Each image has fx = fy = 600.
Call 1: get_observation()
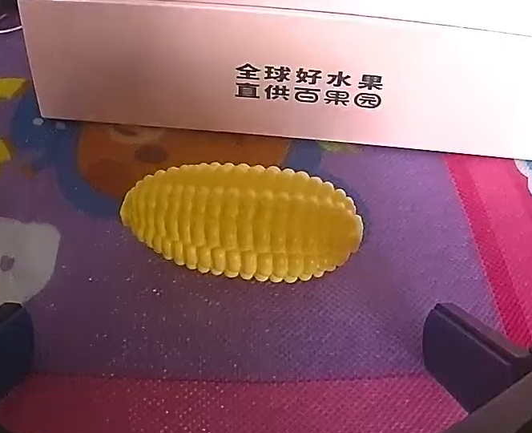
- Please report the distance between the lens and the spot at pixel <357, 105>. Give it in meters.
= 0.192
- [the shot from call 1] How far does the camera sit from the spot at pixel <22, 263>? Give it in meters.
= 0.165
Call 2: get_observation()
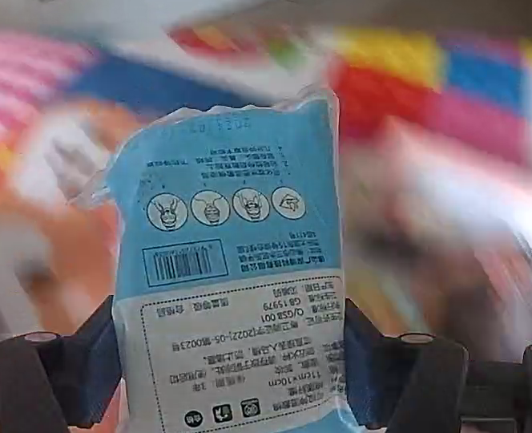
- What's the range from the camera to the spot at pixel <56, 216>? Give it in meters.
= 0.371
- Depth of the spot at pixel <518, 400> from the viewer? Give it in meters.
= 0.081
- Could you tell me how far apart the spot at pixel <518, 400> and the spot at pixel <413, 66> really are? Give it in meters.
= 0.513
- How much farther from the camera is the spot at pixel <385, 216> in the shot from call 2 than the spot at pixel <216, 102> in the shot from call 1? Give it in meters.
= 0.190
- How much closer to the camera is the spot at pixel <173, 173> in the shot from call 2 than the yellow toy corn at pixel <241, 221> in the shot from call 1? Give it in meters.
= 0.037
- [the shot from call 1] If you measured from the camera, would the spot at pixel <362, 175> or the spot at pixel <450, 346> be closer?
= spot at pixel <450, 346>
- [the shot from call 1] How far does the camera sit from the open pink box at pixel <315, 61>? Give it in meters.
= 0.182
